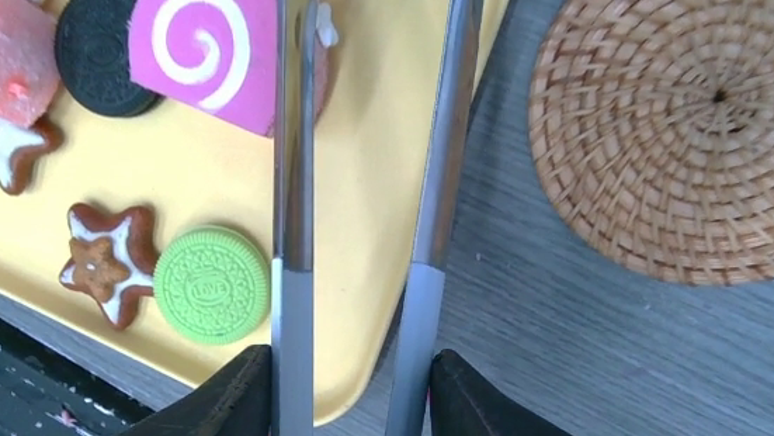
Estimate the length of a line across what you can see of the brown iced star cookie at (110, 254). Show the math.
Physical size ≈ 3.9 cm
Edges: (103, 312), (115, 215)
Apparent size = √((115 − 103)² + (312 − 215)²) = 98 px
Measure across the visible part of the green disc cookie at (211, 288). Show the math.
Physical size ≈ 4.4 cm
Edges: (211, 227), (211, 343)
Apparent size = 343 − 227 = 116 px
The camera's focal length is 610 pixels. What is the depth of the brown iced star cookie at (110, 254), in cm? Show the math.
Distance = focal length × physical size ÷ apparent size = 610 × 3.9 ÷ 98 = 24.3 cm
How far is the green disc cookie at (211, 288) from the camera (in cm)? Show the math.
Distance = focal length × physical size ÷ apparent size = 610 × 4.4 ÷ 116 = 23.1 cm
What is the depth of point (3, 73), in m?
0.206
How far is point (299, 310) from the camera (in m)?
0.138
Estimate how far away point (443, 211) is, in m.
0.140
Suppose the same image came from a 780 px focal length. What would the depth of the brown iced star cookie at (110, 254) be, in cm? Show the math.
Distance = focal length × physical size ÷ apparent size = 780 × 3.9 ÷ 98 = 31.0 cm
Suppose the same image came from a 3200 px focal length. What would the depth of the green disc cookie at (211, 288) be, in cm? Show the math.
Distance = focal length × physical size ÷ apparent size = 3200 × 4.4 ÷ 116 = 121.4 cm
